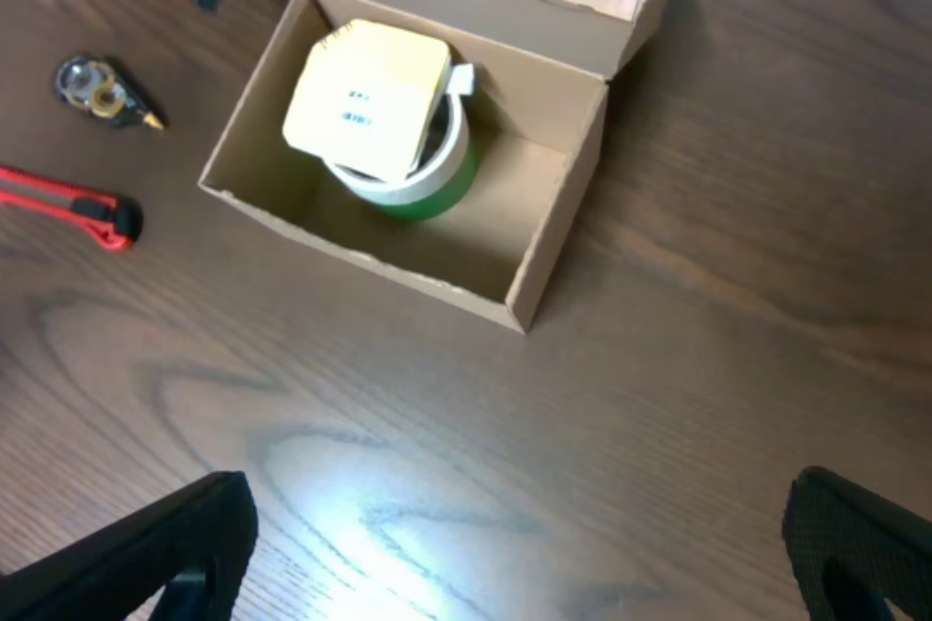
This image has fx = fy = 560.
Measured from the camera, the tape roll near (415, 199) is thirty-four centimetres away.
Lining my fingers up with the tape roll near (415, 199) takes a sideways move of six centimetres left.
